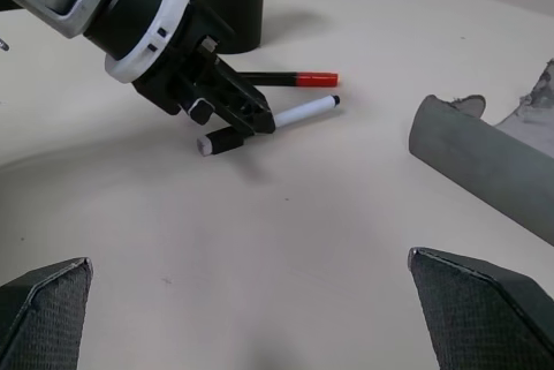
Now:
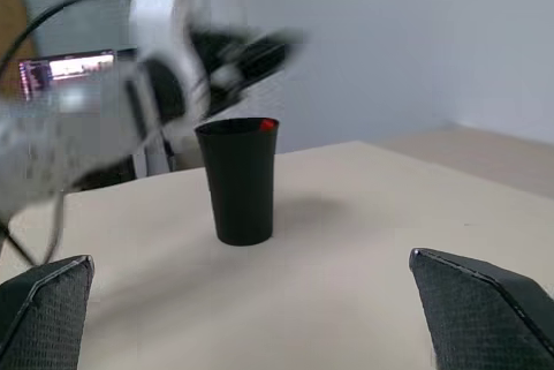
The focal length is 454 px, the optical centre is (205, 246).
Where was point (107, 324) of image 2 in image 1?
[92, 124]
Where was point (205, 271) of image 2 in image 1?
hidden
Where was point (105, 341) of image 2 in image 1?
[90, 137]
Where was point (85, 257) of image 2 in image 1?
on the gripper
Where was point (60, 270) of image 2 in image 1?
on the gripper
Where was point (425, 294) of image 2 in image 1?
on the gripper
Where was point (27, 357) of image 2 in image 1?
on the gripper
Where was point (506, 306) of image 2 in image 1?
on the gripper
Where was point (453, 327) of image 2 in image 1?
on the gripper
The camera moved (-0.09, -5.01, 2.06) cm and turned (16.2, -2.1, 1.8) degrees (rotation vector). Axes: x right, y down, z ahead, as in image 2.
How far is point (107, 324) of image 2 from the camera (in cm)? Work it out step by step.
In image 1: (92, 124)
Lens distortion: small
With the camera's turn undone = (92, 124) rotated by (-16.2, 2.1, -1.8) degrees = (111, 259)
Shift in y = 259 - 324 = -65 px
Pixels from centre = 259 - 246 = 13 px
Depth = (focal length × move down - pixels from centre × move ahead) / shift = (454 × (-5.01) - 13 × 2.06) / (-65) = (-2274.54 - 26.78) / (-65) = -2301.32 / (-65) = 35.4 cm
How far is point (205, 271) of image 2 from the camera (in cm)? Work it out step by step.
In image 1: hidden, so can't triangulate
Depth ≈ 41.0 cm
